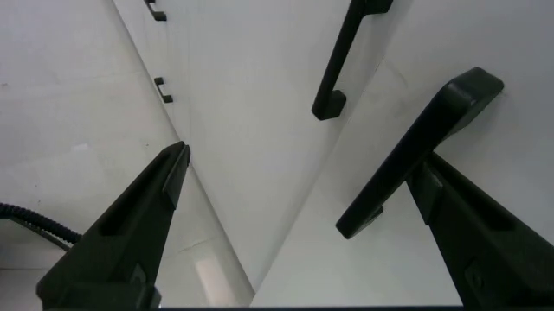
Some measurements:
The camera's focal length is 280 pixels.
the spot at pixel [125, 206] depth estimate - 8 centimetres
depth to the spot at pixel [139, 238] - 8 centimetres
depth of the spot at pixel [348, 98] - 20 centimetres
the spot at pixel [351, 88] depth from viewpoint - 20 centimetres
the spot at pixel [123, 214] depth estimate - 8 centimetres
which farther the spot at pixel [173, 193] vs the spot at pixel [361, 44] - The spot at pixel [361, 44]
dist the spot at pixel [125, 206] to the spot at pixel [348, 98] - 16 centimetres
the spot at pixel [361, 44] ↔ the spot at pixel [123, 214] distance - 17 centimetres
